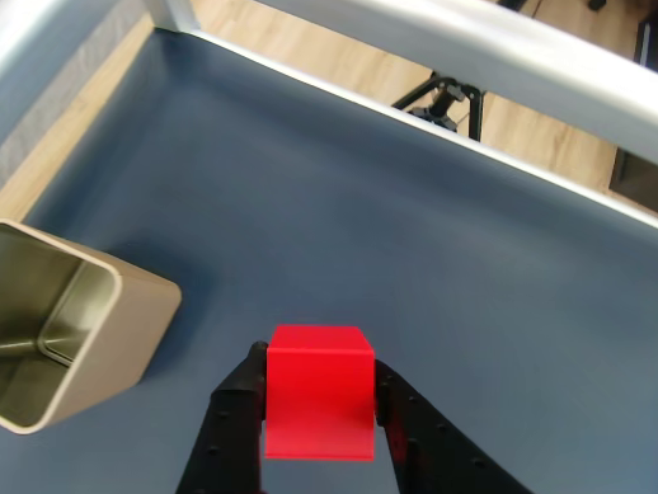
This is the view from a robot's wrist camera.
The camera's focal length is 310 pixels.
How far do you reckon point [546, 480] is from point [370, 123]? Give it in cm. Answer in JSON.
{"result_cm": 26.7}
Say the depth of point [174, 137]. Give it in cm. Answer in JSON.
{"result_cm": 20.9}
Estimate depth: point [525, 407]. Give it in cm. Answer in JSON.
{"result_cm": 21.9}
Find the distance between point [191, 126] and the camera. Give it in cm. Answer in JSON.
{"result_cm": 21.1}
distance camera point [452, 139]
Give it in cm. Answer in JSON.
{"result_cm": 22.9}
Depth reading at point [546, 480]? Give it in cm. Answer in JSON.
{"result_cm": 21.7}
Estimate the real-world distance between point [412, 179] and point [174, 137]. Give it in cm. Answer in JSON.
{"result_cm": 16.8}
